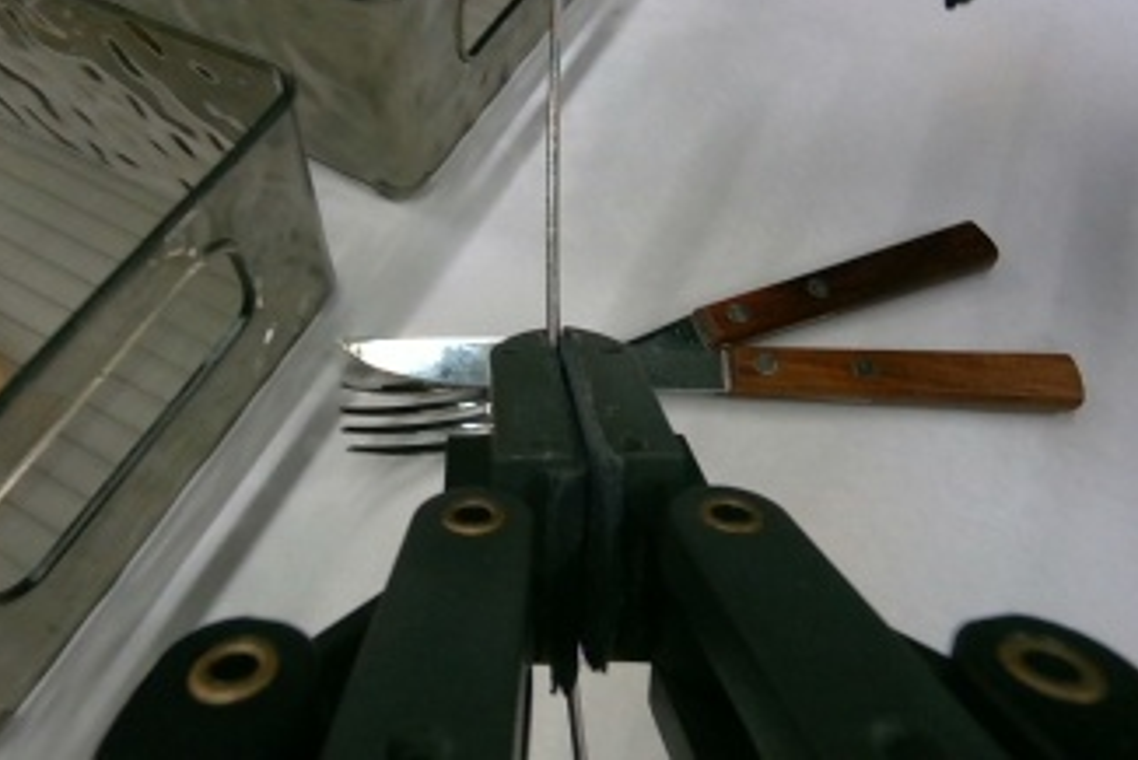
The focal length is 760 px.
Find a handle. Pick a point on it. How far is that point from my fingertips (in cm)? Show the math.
Where the fingertips would meet: pixel (558, 390), depth ≈ 11.4 cm
Handle: pixel (852, 376), depth ≈ 20.7 cm
Forward = object depth − fingertip depth = 20.7 − 11.4 = 9.3 cm
Right of the fingertips ≈ 8.8 cm
Down from the fingertips ≈ 0.2 cm
Straight-line distance = √(forward² + right² + down²) = √(9.3² + 8.8² + 0.2²) = 12.8 cm
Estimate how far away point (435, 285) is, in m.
0.232
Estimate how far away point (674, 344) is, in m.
0.216
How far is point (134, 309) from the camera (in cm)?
14.5
